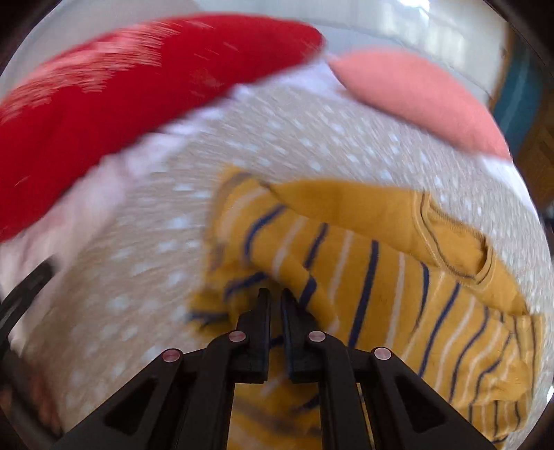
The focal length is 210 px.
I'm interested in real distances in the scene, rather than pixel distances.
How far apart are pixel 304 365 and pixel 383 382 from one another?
0.093 ft

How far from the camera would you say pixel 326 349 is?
66 mm

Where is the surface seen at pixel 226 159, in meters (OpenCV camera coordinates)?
(-0.054, -0.085, 0.223)

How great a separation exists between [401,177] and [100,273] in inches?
13.53

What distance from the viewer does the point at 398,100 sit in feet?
0.899

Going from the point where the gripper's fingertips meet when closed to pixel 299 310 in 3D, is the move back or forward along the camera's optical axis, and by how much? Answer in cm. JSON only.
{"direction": "back", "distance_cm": 3.6}

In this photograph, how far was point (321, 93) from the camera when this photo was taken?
0.342 meters

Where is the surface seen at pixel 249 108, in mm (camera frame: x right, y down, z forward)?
(-41, -199, 288)

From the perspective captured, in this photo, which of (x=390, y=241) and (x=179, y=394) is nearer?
(x=179, y=394)

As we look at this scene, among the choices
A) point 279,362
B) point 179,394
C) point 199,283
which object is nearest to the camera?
point 179,394

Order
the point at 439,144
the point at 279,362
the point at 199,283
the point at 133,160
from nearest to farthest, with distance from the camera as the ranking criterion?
the point at 279,362, the point at 199,283, the point at 133,160, the point at 439,144

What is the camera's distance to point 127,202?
7.44 inches

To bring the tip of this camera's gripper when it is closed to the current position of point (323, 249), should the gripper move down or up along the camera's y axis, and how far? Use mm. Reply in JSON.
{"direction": "up", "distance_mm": 28}

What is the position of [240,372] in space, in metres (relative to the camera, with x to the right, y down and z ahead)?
(-0.012, 0.047, 0.061)

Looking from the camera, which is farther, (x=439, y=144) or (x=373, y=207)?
(x=439, y=144)

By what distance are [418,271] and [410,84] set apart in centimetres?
33.5

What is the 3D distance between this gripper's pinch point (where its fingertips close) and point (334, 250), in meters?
0.046

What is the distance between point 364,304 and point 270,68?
473mm

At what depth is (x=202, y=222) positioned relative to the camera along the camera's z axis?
0.582 ft

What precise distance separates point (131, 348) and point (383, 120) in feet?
1.478

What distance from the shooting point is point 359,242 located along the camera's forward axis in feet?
0.447

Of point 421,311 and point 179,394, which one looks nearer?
point 179,394

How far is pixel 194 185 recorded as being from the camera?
0.199 meters

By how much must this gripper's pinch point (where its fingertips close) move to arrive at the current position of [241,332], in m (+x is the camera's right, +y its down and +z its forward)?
(-0.014, 0.001, -0.054)

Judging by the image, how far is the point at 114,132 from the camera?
20.1cm

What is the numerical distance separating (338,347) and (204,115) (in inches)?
13.76

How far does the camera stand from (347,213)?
0.167 m
